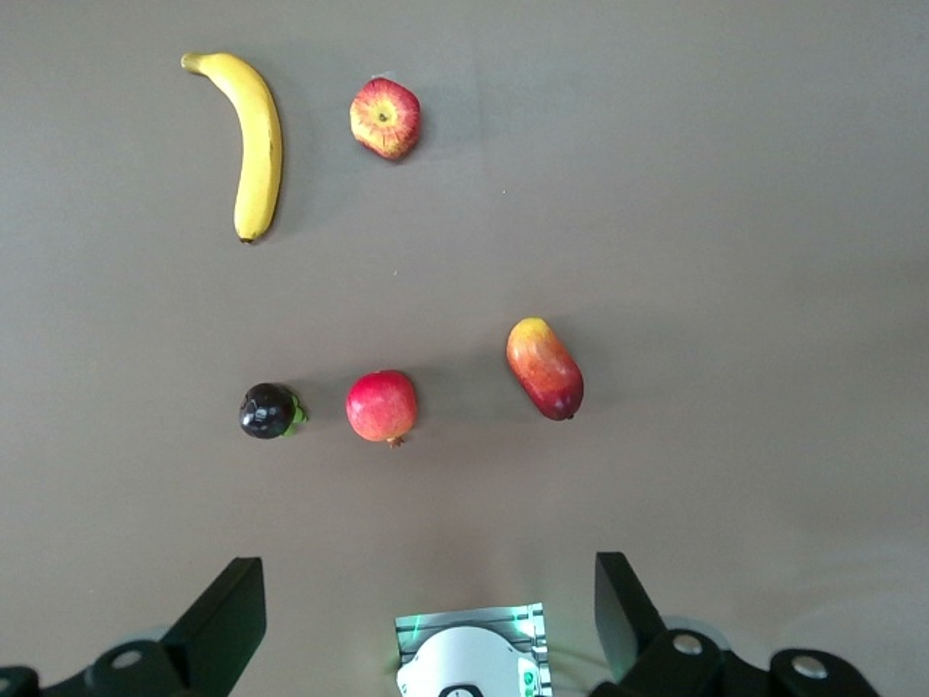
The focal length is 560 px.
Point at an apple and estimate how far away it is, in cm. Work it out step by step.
Location: (385, 108)
Opposite edges: (356, 97), (417, 138)
Size in pixels = √((417 - 356)² + (138 - 97)²) = 73 px
Real size ≈ 6.7 cm
Distance = focal length × real size / size in pixels = 560 × 6.7 / 73 = 51.4 cm
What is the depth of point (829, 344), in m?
0.65
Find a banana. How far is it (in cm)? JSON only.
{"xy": [230, 73], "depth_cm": 55.5}
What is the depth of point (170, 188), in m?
0.60
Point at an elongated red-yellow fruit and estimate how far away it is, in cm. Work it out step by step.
Location: (543, 366)
Opposite edges: (516, 325), (574, 412)
Size in pixels = √((574 - 516)² + (412 - 325)²) = 105 px
Real size ≈ 11.5 cm
Distance = focal length × real size / size in pixels = 560 × 11.5 / 105 = 61.3 cm
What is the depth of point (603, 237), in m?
0.62
